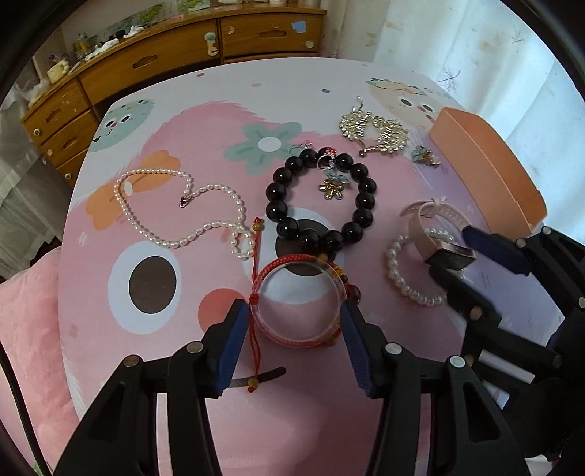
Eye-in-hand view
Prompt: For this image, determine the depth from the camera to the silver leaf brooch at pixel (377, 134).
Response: Approximately 0.208 meters.

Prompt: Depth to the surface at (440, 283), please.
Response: Approximately 0.121 meters.

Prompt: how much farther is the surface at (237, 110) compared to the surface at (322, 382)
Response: Approximately 0.090 meters.

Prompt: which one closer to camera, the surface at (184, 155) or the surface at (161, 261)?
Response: The surface at (161, 261).

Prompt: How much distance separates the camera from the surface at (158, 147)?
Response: Approximately 0.184 meters.

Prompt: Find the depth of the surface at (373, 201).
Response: Approximately 0.158 meters.

